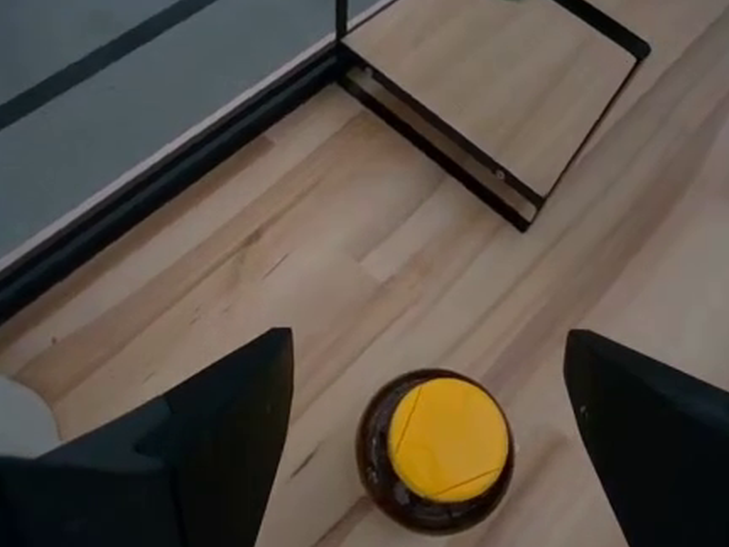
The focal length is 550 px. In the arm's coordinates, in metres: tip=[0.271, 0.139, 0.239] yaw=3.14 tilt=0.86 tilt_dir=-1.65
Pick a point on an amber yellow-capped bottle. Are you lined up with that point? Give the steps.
Amber yellow-capped bottle: pixel (434, 451)
Where the gripper would land if it went straight down: (389, 460)
Error right in the picture ≈ 0.018 m
Error up in the picture ≈ 0.002 m
Picture right, in the arm's axes = (cos(yaw), sin(yaw)) = (cos(3.14), sin(3.14)) = (-1.000, 0.002)
Picture up, in the arm's axes = (-sin(yaw), cos(yaw)) = (-0.002, -1.000)
Move = error right * picture right + error up * picture up = 0.018 * (-1.000, 0.002) + 0.002 * (-0.002, -1.000) = (-0.018, -0.002) m
Target = tip + move = (0.271, 0.139) + (-0.018, -0.002) = (0.253, 0.137) m
Distance to move = sqrt((-0.018)^2 + (-0.002)^2) = 0.018 m
Lined up (within 0.02 m)? 0.018 < 0.02, so yes
